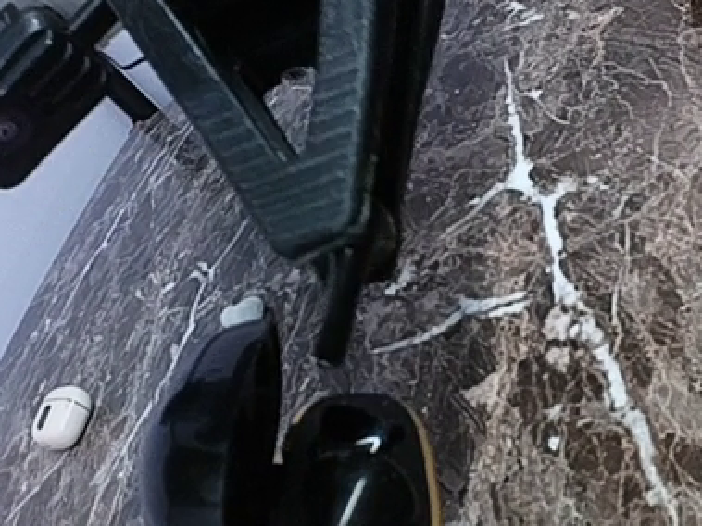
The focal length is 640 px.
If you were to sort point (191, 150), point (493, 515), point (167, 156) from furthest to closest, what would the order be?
1. point (167, 156)
2. point (191, 150)
3. point (493, 515)

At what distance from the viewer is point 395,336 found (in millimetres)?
262

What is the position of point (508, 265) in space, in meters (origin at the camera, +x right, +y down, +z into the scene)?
(0.062, 0.001, 0.245)

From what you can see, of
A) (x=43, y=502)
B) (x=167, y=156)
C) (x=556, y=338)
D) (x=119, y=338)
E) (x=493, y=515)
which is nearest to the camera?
(x=493, y=515)

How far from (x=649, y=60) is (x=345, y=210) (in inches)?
8.99

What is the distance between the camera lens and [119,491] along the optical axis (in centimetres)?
31.9

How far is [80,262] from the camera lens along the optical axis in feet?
2.052

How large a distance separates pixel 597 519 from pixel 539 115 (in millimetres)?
193

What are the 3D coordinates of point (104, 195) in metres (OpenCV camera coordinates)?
(-0.301, -0.081, 0.734)

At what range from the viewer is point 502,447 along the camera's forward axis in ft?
0.642

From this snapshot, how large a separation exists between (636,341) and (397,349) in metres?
0.100

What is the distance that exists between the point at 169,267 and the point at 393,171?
1.223 feet

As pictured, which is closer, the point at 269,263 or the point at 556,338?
the point at 556,338

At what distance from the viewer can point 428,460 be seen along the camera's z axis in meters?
0.092

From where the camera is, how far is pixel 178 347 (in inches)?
14.73

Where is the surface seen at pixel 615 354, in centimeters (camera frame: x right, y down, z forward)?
(8.4, 3.0, 18.9)

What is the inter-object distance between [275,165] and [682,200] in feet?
0.546

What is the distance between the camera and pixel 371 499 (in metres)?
0.076

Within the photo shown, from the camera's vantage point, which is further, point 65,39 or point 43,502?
point 43,502

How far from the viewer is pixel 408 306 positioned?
268 millimetres

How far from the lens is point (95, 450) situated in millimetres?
362

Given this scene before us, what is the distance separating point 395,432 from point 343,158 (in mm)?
45

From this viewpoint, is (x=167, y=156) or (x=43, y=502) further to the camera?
(x=167, y=156)
